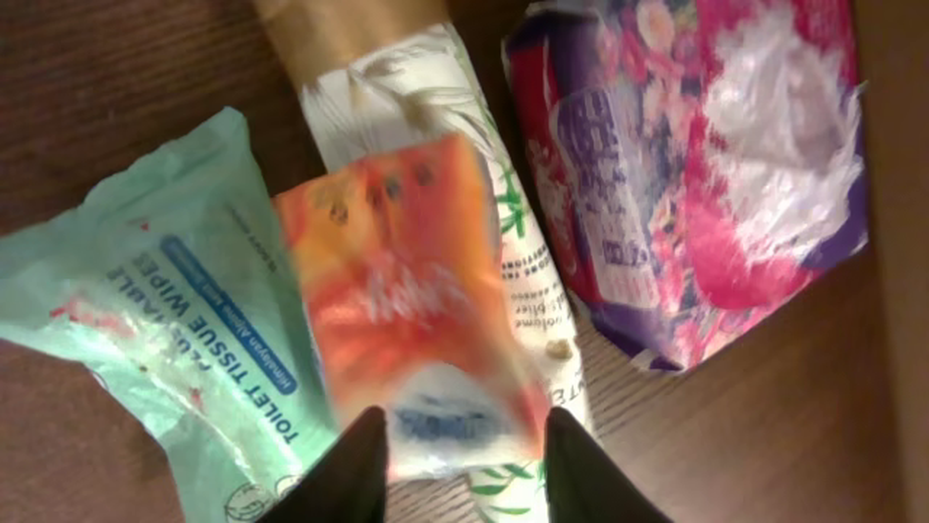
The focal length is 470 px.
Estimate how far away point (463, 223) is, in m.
0.099
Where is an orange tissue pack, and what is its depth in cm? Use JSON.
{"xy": [388, 223], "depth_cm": 10.1}
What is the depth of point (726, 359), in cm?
25.1
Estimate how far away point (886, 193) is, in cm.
28.7
